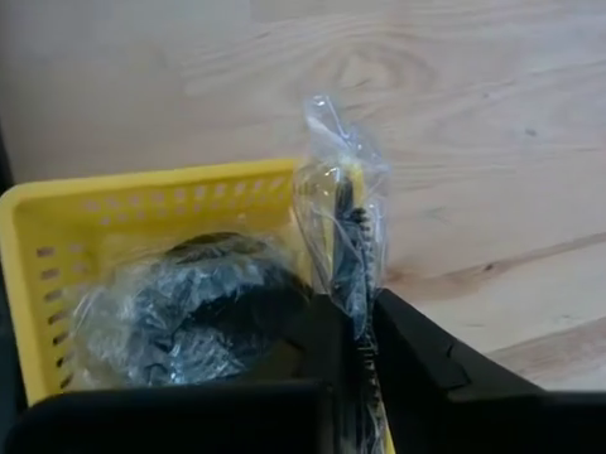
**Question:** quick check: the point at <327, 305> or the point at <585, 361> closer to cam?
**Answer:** The point at <327, 305>.

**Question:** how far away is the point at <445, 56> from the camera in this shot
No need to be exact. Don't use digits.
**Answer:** Twenty-one centimetres.

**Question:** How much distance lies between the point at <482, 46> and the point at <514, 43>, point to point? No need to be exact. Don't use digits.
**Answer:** Two centimetres.

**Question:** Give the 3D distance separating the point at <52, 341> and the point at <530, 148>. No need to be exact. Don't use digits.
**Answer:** Twenty-three centimetres.

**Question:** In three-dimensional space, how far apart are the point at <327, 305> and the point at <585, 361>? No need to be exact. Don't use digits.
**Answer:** Twenty centimetres.

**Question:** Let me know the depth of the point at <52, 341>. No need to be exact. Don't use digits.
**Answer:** Fifteen centimetres.

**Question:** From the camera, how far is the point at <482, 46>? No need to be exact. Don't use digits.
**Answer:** Twenty-one centimetres.

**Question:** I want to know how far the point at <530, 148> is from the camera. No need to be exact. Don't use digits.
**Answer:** Twenty-one centimetres.

